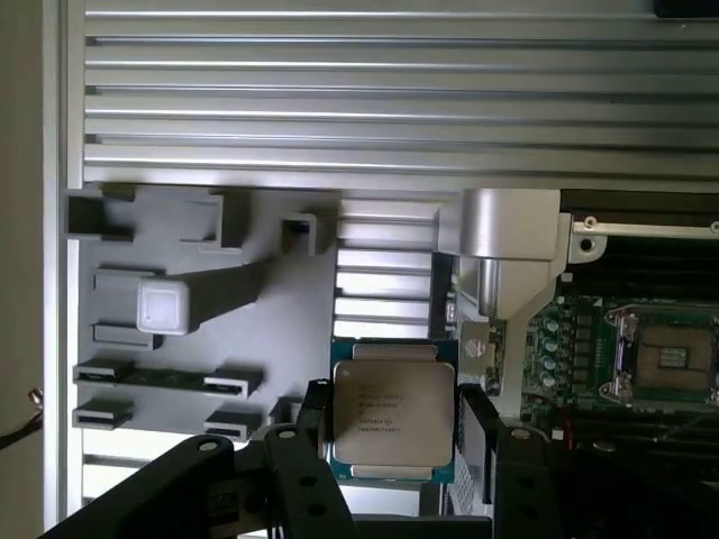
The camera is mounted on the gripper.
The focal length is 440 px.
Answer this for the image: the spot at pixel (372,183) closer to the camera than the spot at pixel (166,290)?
No.
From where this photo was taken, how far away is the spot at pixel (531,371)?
About 13.1 inches.
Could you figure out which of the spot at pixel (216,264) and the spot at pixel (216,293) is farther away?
The spot at pixel (216,264).
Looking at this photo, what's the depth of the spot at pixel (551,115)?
About 13.5 inches.
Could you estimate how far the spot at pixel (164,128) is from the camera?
About 14.1 inches.
